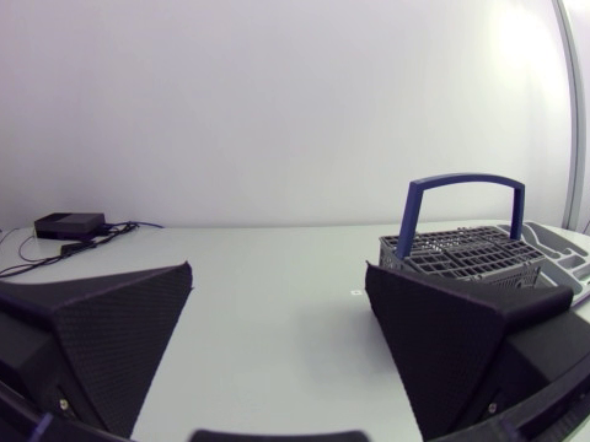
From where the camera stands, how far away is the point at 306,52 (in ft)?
2.21

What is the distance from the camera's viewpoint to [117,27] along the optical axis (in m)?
0.58

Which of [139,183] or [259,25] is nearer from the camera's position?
[259,25]

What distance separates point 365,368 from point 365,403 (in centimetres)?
5.4

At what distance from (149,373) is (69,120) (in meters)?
0.98

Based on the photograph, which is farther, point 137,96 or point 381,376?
point 137,96

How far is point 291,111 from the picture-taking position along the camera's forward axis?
0.72 metres

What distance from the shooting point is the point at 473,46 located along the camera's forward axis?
690 mm

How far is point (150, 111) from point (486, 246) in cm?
84.9

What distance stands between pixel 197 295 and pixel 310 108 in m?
0.56

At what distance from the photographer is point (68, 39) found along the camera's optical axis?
0.56 metres

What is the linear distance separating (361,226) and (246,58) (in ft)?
1.93

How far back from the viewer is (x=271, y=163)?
76.3 centimetres

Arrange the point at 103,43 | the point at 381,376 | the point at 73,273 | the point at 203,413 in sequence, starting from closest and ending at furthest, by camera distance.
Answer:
1. the point at 203,413
2. the point at 381,376
3. the point at 73,273
4. the point at 103,43

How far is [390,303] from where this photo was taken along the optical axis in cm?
9.7

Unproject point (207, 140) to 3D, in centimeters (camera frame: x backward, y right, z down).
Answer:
(-72.7, -24.5, -22.3)

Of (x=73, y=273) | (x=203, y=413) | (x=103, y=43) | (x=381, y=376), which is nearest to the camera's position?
(x=203, y=413)

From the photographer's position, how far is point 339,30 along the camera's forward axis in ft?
2.16

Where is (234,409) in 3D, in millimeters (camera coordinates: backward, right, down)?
(-231, -58, 193)

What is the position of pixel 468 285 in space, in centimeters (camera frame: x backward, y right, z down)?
(-6.9, 5.1, 2.0)

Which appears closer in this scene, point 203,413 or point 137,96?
point 203,413

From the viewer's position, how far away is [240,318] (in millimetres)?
387

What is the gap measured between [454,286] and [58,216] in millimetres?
986
